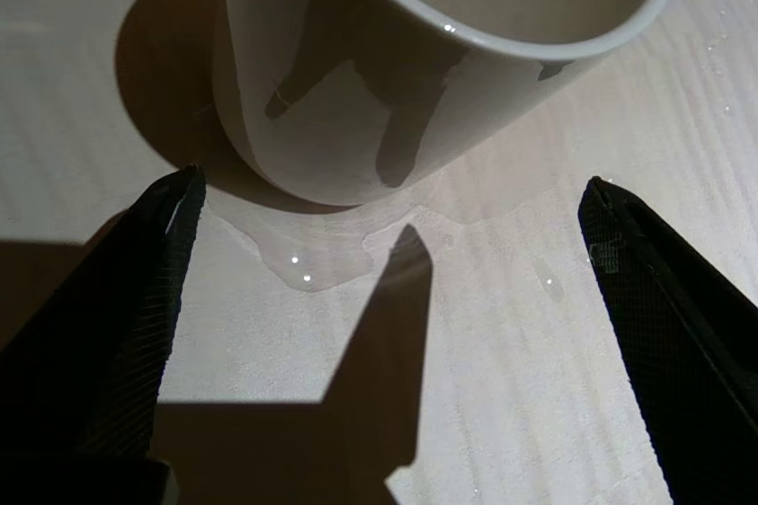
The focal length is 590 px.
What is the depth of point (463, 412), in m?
0.18
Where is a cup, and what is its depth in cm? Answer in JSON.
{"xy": [432, 40], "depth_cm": 8.6}
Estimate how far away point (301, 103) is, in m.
0.12
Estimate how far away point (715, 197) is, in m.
0.24
